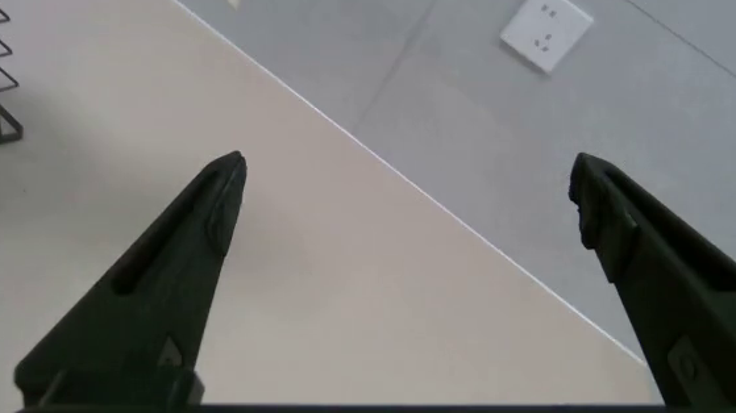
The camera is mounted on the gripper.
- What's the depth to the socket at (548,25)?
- Roughly 57.4 cm.
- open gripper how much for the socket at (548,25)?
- About 8.7 cm across.
